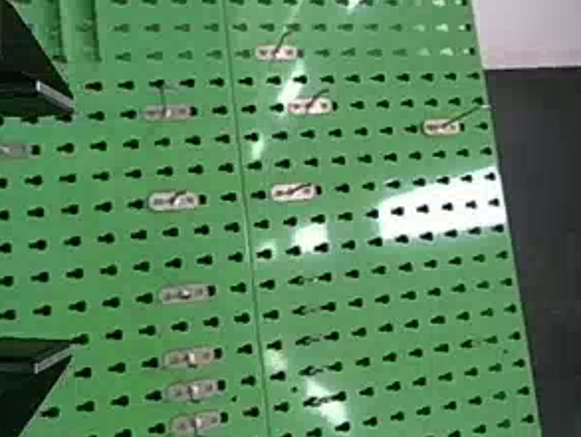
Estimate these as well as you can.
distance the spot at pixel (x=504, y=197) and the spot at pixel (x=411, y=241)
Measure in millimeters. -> Around 296 millimetres.
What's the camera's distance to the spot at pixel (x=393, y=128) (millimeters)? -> I'd estimate 887 millimetres.
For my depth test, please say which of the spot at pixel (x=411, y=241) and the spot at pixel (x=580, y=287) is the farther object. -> The spot at pixel (x=580, y=287) sits farther back.
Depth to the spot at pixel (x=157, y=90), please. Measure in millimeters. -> The camera is 775 millimetres from the spot at pixel (x=157, y=90).
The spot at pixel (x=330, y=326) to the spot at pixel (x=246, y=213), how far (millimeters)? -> I get 263 millimetres.
